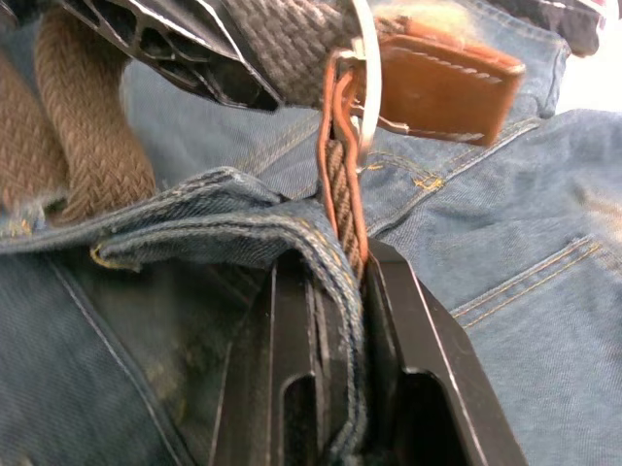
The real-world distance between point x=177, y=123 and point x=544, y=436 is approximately 21.8 centimetres.
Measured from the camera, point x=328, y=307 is 6.6 centimetres away.
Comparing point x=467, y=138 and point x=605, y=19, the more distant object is point x=605, y=19.
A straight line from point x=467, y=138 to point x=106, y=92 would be 11.0 centimetres long.
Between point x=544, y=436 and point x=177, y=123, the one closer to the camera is point x=544, y=436.
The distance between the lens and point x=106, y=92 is 12.1 centimetres.
